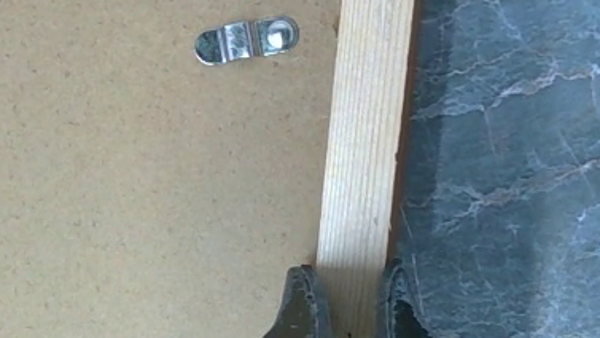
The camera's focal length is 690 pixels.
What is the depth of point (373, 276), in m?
0.13
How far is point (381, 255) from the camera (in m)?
0.13
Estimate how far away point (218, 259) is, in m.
0.16
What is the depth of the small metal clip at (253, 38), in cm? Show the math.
Physical size: about 2.4 cm
Edge pixels: (194, 49), (298, 30)
Apparent size = sqrt((298 - 194)^2 + (49 - 30)^2) = 106 px
Distance = focal length * physical size / apparent size = 690 * 2.4 / 106 = 15.6 cm
